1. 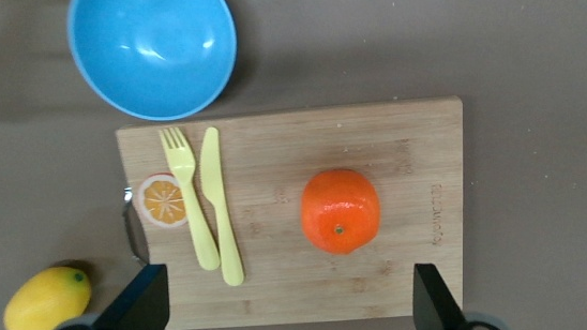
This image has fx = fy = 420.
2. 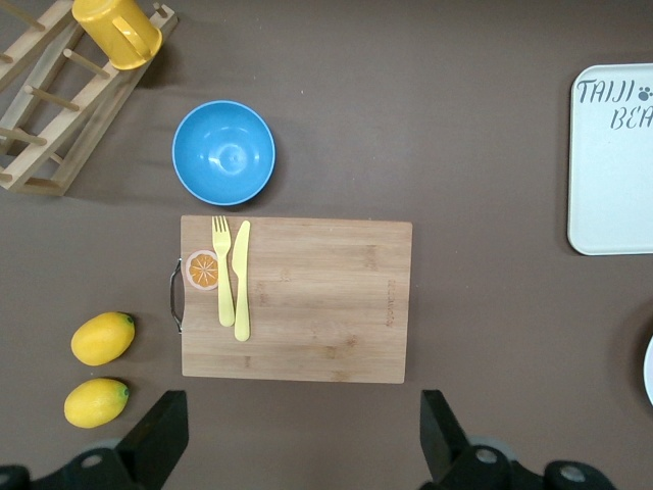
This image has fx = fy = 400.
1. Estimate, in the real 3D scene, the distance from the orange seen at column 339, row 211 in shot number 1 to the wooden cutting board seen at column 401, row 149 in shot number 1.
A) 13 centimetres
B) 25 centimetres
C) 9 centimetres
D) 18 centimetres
C)
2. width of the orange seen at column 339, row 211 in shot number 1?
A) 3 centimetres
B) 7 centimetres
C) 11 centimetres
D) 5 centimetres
B)
